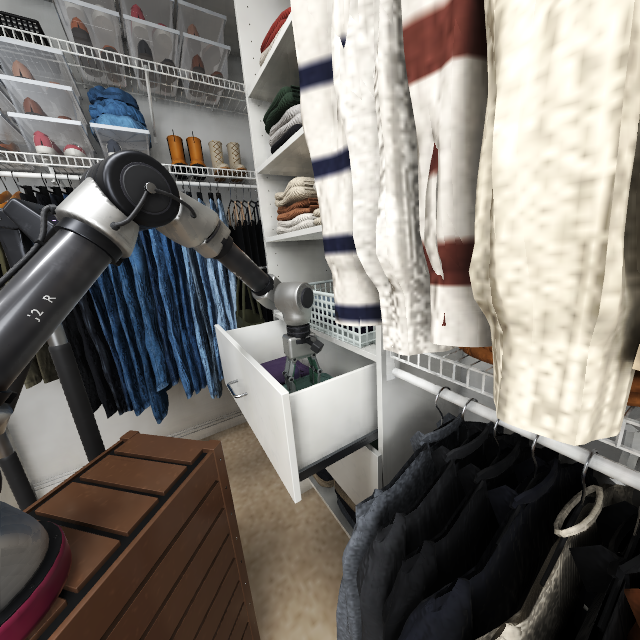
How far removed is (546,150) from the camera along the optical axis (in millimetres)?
139

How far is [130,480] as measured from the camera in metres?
0.506

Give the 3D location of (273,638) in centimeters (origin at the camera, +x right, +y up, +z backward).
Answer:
(-15.7, -107.7, -89.4)

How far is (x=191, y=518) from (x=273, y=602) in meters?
0.829

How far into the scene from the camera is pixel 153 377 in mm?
1321

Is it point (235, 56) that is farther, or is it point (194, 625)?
point (235, 56)

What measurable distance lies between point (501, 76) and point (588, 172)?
7.2cm

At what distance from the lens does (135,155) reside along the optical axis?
0.380 meters

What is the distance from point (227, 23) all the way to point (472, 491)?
219.7 cm

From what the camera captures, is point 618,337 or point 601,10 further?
point 618,337

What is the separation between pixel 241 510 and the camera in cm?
135.4

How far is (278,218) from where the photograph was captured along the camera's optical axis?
99.5cm

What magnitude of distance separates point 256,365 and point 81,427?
45.1 cm

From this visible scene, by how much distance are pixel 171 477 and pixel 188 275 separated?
0.992 metres

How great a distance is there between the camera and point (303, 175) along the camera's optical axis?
1086mm

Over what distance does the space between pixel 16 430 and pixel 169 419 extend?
28.07 inches

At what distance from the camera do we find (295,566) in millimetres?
1095

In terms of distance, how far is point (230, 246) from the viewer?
55.3 cm

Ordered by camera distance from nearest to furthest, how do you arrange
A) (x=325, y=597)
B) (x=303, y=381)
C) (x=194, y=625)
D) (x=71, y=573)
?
(x=71, y=573), (x=194, y=625), (x=303, y=381), (x=325, y=597)

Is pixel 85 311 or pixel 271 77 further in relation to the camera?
pixel 85 311

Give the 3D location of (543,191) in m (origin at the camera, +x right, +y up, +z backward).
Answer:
(0.122, 0.070, -0.145)

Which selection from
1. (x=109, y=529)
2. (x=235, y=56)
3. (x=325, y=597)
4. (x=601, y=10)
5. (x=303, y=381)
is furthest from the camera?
(x=235, y=56)

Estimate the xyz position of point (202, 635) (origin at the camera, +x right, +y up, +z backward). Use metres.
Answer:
(-0.236, -0.634, -0.532)
